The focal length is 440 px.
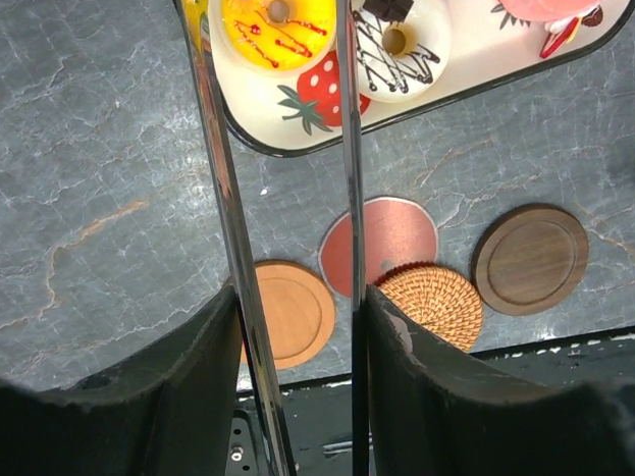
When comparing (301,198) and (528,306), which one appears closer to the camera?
(301,198)

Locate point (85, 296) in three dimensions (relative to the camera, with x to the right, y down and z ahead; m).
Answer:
(-0.168, 0.042, 0.312)

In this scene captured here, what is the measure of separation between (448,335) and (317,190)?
15.7 cm

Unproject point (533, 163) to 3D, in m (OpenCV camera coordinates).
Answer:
(0.152, -0.053, 0.314)

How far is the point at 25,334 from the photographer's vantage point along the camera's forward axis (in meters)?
0.318

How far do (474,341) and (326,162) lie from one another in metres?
0.194

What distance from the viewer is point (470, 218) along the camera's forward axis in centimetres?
32.3

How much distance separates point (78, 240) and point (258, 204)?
0.413 feet

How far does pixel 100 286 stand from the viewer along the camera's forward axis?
31.1 cm

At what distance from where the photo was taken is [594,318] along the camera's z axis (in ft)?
1.204

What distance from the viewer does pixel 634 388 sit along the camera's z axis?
0.034 m

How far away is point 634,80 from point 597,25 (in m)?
0.060

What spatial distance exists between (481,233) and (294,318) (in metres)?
0.153

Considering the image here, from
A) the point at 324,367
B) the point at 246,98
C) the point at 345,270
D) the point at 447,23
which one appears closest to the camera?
the point at 447,23

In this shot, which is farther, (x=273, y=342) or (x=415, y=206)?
(x=273, y=342)

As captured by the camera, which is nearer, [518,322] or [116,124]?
[116,124]

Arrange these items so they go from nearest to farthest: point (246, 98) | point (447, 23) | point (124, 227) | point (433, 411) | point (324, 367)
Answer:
point (433, 411)
point (447, 23)
point (246, 98)
point (124, 227)
point (324, 367)

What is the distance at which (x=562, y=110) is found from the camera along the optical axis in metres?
0.302

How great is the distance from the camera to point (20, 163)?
27.6 cm

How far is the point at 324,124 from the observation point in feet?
0.915

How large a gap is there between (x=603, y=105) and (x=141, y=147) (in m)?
0.313

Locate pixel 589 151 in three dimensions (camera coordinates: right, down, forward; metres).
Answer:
(0.193, -0.061, 0.315)

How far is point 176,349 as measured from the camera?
8.9cm
